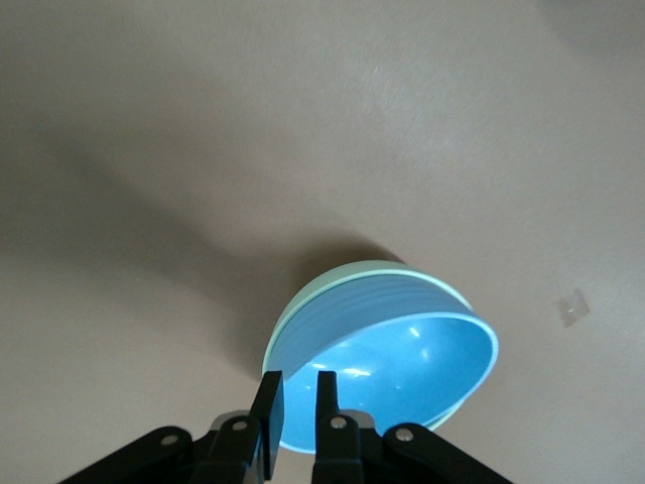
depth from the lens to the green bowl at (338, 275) Roughly 21.3 cm from the viewpoint.
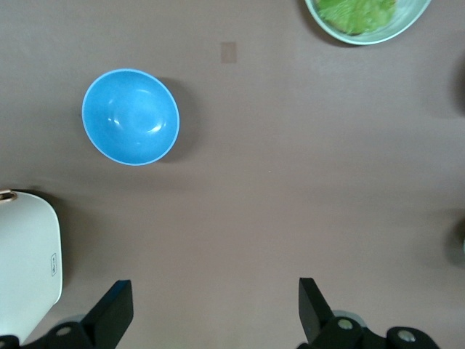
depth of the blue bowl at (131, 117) Roughly 43.6 cm from the viewpoint.
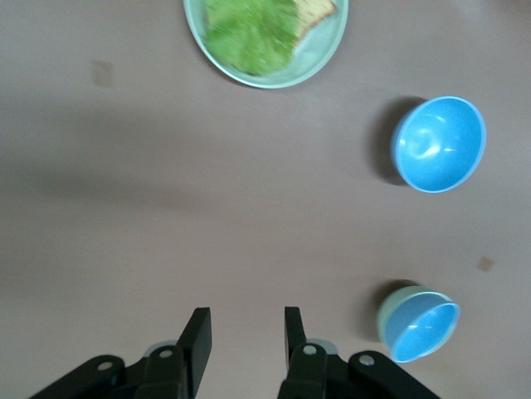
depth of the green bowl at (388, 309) Roughly 53.1 cm from the viewpoint.
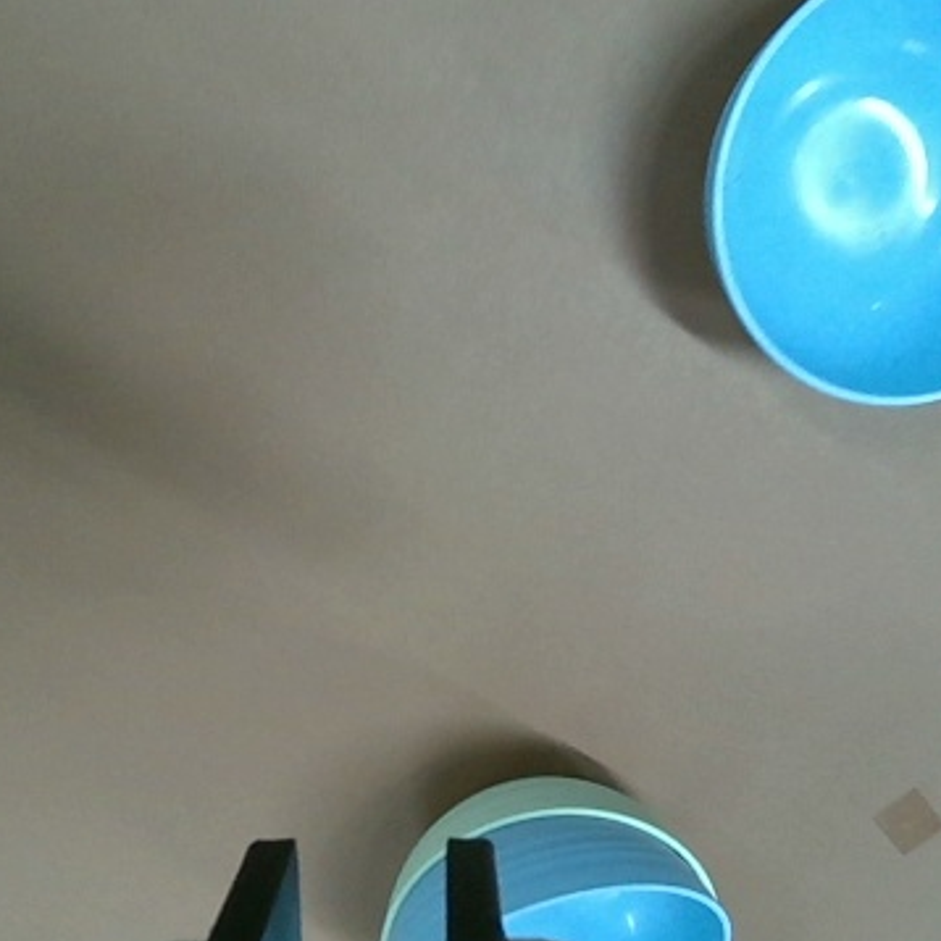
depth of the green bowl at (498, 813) Roughly 38.2 cm from the viewpoint.
